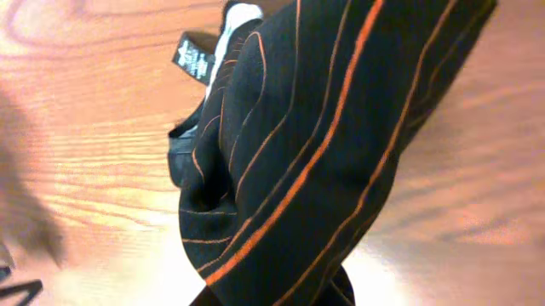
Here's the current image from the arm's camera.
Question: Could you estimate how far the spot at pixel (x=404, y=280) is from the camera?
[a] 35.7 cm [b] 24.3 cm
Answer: b

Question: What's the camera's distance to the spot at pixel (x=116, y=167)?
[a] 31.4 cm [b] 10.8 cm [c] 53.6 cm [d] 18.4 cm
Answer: a

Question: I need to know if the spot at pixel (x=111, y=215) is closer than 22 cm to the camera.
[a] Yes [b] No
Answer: b

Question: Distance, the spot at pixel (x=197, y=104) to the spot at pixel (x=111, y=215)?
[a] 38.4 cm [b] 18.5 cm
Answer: b

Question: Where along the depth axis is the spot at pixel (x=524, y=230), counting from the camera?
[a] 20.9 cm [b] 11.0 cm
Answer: a

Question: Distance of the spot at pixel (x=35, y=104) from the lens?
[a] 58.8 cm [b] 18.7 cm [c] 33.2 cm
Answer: c

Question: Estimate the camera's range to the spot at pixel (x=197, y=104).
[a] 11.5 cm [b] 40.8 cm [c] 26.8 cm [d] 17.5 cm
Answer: c

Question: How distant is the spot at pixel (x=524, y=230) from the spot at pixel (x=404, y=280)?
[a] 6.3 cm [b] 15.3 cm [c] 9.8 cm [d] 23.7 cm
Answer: c

